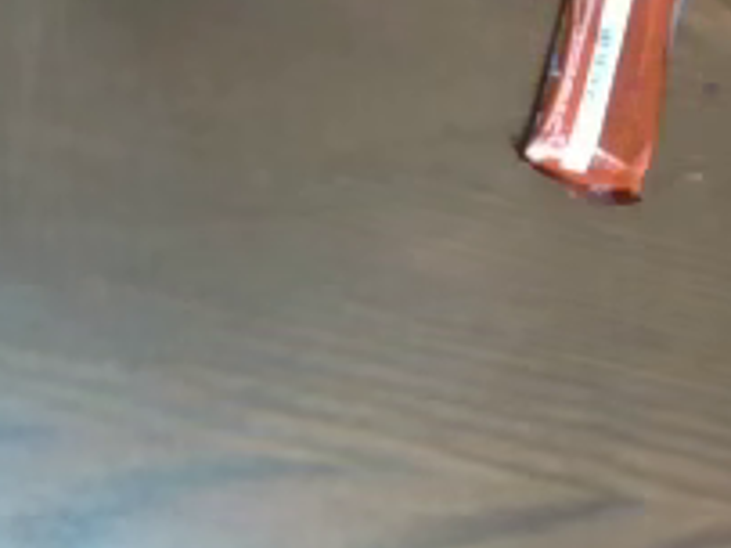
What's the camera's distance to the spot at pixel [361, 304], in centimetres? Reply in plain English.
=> Looking through the camera, the spot at pixel [361, 304] is about 42.1cm away.
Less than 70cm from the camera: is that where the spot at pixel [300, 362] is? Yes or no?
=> Yes
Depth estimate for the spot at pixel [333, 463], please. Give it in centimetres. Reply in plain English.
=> The z-distance from the camera to the spot at pixel [333, 463] is 42.0cm.
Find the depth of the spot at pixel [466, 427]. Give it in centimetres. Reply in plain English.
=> The depth of the spot at pixel [466, 427] is 43.3cm.
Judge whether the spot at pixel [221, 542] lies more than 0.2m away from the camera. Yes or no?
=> Yes
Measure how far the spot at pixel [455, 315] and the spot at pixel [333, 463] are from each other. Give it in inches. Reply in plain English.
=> The 3D distance between the spot at pixel [455, 315] and the spot at pixel [333, 463] comes to 2.7in.
